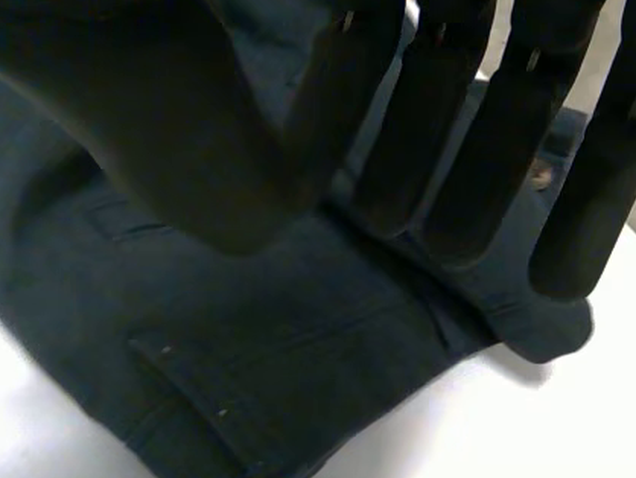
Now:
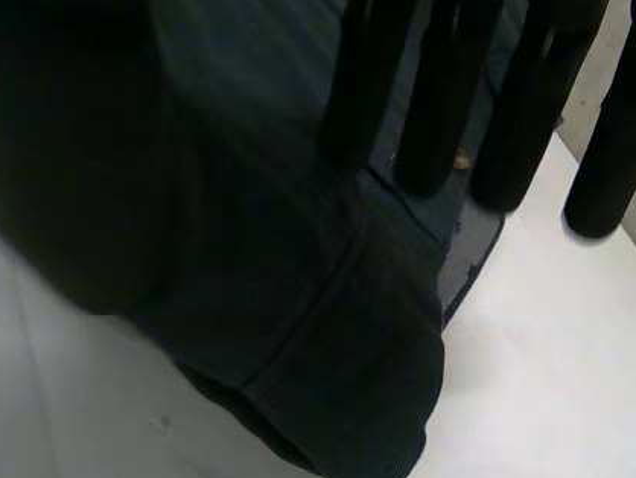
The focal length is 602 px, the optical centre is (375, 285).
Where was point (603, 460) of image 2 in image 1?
[558, 375]
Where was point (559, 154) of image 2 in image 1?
hidden
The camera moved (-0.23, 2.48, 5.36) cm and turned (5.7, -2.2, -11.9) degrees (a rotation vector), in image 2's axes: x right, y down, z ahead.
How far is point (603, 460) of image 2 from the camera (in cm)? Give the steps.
In image 1: (558, 375)
Lens distortion: small
Corrected for the turn = (558, 375) rotated by (-5.7, 2.2, 11.9) degrees = (558, 478)
Shift in x = 558 − 603 = -45 px
Pixels from centre = 558 − 375 = 183 px
Depth = (focal length × move right − pixels from centre × move ahead) ÷ shift = (602 × (-0.23) − 183 × 5.36) ÷ (-45) = (-138.46 − 980.88) ÷ (-45) = -1119.34 ÷ (-45) = 24.9 cm
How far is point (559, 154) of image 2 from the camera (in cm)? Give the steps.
In image 1: hidden, so can't triangulate
Depth by eye ≈ 56.0 cm
